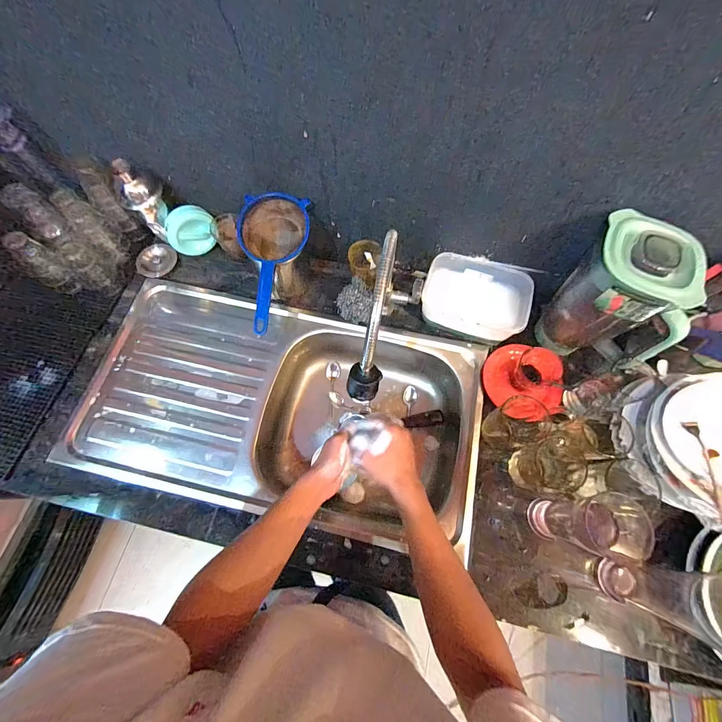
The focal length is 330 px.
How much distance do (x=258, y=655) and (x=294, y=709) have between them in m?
0.07

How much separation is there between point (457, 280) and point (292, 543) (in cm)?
57.5

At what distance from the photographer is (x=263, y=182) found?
625 mm

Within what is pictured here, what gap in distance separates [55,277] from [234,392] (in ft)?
1.45

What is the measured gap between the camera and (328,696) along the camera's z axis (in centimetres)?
29.4

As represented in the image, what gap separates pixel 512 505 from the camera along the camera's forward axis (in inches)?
22.85

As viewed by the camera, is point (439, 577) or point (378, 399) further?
point (378, 399)

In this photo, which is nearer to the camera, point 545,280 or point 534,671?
point 545,280

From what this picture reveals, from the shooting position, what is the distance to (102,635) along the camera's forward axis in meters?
0.30

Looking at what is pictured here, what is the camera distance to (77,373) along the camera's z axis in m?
0.67

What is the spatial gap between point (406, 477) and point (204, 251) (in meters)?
0.64

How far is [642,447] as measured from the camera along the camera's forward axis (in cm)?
54.2

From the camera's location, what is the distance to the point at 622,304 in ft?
1.56

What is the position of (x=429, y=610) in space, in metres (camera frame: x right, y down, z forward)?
(0.083, 0.304, 0.408)

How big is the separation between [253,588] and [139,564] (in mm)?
1206

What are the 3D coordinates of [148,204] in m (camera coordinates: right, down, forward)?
(-0.420, -0.308, 0.660)

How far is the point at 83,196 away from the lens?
26.28 inches

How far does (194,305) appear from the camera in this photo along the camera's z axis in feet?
2.57

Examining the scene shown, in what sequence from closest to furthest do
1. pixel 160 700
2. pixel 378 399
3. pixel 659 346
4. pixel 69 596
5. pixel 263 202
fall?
pixel 160 700 < pixel 659 346 < pixel 263 202 < pixel 378 399 < pixel 69 596

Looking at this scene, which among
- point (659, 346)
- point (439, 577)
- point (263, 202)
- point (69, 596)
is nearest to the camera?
point (439, 577)

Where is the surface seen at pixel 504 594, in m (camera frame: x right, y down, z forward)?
(0.230, 0.373, 0.535)

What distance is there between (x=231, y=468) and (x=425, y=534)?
14.06 inches

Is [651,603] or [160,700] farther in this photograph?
[651,603]
